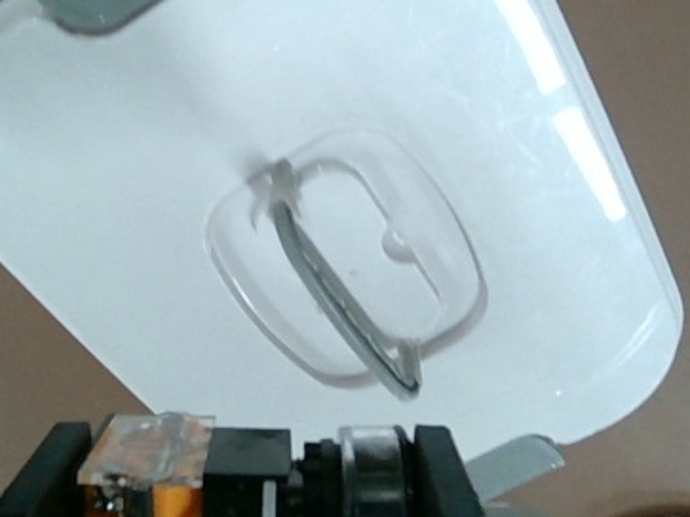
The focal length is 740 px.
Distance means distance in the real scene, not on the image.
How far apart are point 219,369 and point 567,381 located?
0.550 feet

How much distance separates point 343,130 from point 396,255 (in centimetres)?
6.5

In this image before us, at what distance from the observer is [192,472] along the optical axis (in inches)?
5.48

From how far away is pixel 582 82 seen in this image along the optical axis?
0.284 meters

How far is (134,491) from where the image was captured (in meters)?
0.136

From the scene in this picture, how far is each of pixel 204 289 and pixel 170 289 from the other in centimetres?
1.4

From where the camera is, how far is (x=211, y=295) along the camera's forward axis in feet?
1.034

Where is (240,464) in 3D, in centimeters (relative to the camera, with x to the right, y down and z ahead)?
(-2.0, 3.9, 14.1)

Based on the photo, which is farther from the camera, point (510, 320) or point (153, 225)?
point (510, 320)

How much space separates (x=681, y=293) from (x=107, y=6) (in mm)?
469

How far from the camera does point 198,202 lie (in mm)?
289

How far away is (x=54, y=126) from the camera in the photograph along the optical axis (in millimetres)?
260

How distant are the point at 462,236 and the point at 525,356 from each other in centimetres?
7.7

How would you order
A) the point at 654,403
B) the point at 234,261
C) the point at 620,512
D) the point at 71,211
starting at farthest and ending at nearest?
the point at 620,512, the point at 654,403, the point at 234,261, the point at 71,211

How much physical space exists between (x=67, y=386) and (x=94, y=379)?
0.79 inches

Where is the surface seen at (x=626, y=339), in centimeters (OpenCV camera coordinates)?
(13.2, 3.7, 35.9)

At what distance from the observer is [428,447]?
149mm

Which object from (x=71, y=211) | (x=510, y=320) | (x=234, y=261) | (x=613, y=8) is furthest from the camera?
(x=613, y=8)

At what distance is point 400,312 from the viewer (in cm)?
33.6

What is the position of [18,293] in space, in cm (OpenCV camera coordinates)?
(-21.5, 2.3, 47.3)

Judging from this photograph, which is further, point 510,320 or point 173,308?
point 510,320

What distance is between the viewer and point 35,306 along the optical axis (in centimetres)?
48.1

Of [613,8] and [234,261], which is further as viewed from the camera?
[613,8]
